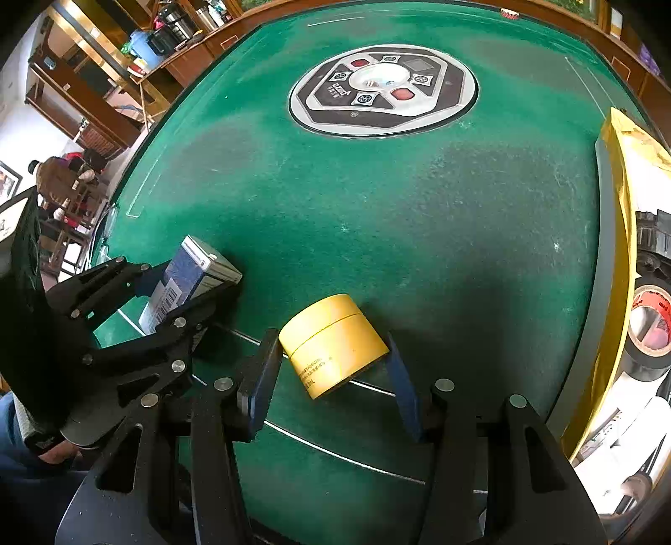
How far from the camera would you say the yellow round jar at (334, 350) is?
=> about 4 in
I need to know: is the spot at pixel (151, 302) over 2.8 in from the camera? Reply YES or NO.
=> YES
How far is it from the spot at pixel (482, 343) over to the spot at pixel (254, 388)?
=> about 4 in
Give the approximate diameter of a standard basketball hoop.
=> about 46 cm (18 inches)
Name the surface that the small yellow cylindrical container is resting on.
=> a green table
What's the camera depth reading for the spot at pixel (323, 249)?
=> about 6 in
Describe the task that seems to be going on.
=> picking up a small container with a gripper
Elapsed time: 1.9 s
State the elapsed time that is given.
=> 1.9 s
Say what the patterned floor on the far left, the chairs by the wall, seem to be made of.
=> wood
